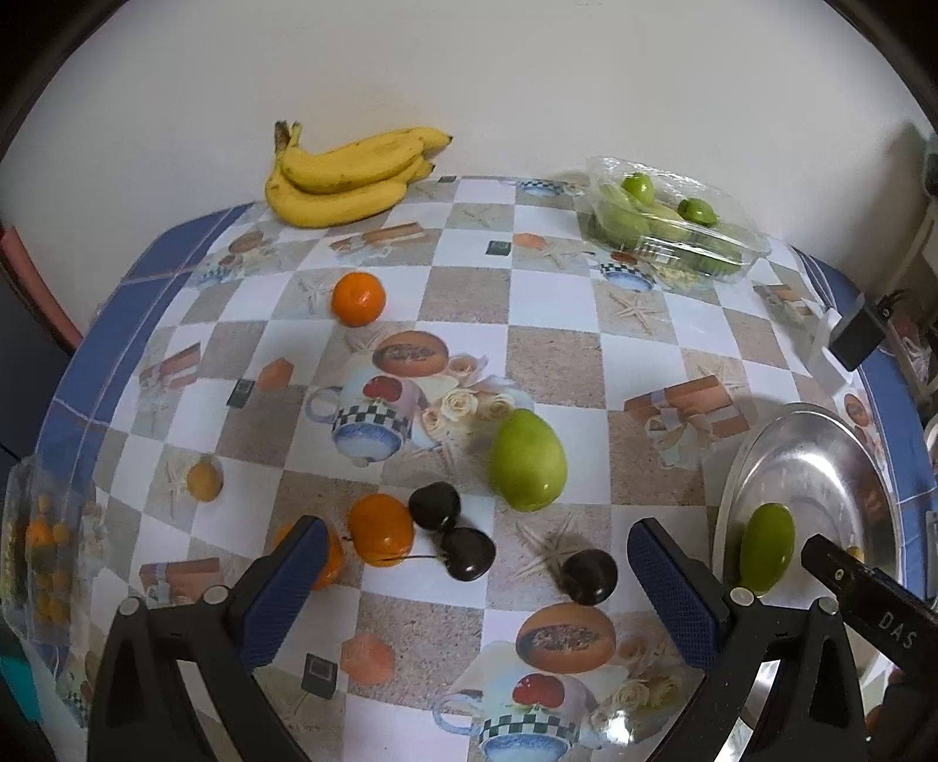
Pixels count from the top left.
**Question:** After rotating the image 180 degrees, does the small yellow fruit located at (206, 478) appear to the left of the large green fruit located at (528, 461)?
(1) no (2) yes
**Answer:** (1) no

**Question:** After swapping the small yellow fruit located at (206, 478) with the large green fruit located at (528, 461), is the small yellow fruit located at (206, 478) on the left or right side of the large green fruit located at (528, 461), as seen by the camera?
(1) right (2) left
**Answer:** (1) right

